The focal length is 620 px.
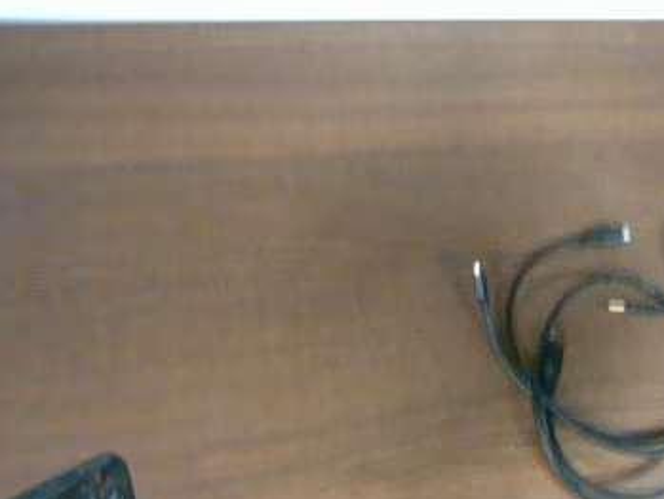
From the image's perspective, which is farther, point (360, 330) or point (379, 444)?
point (360, 330)

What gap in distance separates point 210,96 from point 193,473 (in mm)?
314

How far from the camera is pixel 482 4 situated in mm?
601

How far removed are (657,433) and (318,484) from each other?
0.871ft

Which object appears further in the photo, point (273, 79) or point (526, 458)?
point (273, 79)

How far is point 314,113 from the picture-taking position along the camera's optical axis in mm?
564

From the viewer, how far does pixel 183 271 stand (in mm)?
504

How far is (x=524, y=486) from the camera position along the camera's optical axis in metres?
0.434

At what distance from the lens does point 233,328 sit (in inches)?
19.10

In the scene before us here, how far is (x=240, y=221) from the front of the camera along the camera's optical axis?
52.2 centimetres

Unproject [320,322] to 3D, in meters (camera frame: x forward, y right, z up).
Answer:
(0.487, -0.007, -0.057)

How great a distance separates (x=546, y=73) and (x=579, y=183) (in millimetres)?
124

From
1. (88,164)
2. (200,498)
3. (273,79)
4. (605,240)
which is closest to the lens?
(200,498)

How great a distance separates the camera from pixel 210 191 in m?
0.533

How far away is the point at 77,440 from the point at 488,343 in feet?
0.993

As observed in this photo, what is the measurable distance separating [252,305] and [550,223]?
0.261 metres

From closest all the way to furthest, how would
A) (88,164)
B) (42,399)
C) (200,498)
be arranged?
(200,498)
(42,399)
(88,164)

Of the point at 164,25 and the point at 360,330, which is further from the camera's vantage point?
the point at 164,25

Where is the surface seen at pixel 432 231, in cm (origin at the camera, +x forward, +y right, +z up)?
(51.8, 8.6, 1.5)

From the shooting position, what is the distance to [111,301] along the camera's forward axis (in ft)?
1.622

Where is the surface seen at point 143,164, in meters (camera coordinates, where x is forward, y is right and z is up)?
(0.542, -0.150, 0.068)

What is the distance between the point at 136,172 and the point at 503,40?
0.362m

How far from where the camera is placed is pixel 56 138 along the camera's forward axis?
55.1cm
